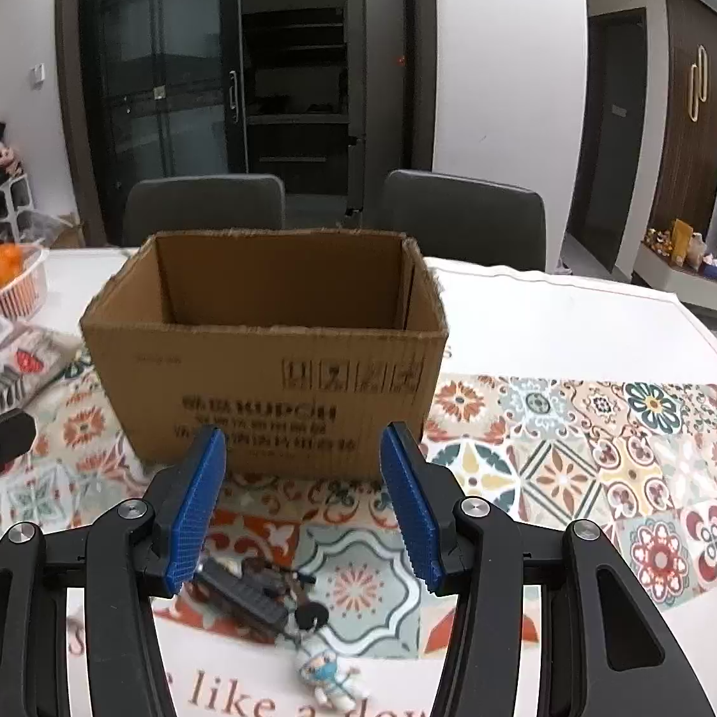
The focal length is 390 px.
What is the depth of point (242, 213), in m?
0.72
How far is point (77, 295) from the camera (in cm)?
57.6
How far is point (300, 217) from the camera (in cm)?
282.6
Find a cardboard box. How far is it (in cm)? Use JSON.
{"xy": [303, 339], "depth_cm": 21.2}
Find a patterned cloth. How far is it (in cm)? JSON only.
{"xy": [548, 452], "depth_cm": 30.1}
